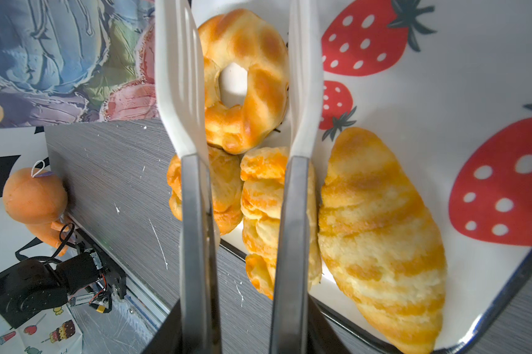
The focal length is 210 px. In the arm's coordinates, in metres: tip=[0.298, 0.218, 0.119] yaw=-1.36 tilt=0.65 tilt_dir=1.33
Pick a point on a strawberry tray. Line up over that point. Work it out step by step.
Strawberry tray: at (439, 58)
Going straight down, the gripper lands at: (311, 213)
Error right in the picture ~ 0.066 m
Error up in the picture ~ 0.104 m
Picture right, in the arm's axes = (cos(yaw), sin(yaw)) = (cos(-1.36), sin(-1.36)) = (0.209, -0.978)
Picture up, in the arm's axes = (-sin(yaw), cos(yaw)) = (0.978, 0.209)
Move = error right * picture right + error up * picture up = 0.066 * (0.209, -0.978) + 0.104 * (0.978, 0.209) = (0.116, -0.043) m
Target = tip + move = (0.298, 0.218) + (0.116, -0.043) = (0.414, 0.175) m
Length of the move = sqrt(0.116**2 + (-0.043)**2) = 0.124 m
Lined up before the move (within 0.02 m)? 0.124 >= 0.02, so no
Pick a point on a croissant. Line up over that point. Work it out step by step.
Croissant: at (381, 248)
Going straight down, the gripper lands at: (311, 213)
Error right in the picture ~ 0.051 m
Error up in the picture ~ 0.009 m, ignoring height (the point only appears below the landing spot because of the viewpoint)
Picture right, in the arm's axes = (cos(yaw), sin(yaw)) = (cos(-1.36), sin(-1.36)) = (0.209, -0.978)
Picture up, in the arm's axes = (-sin(yaw), cos(yaw)) = (0.978, 0.209)
Move = error right * picture right + error up * picture up = 0.051 * (0.209, -0.978) + 0.009 * (0.978, 0.209) = (0.019, -0.048) m
Target = tip + move = (0.298, 0.218) + (0.019, -0.048) = (0.317, 0.170) m
Length of the move = sqrt(0.019**2 + (-0.048)**2) = 0.052 m
Lined up before the move (within 0.02 m)? 0.052 >= 0.02, so no
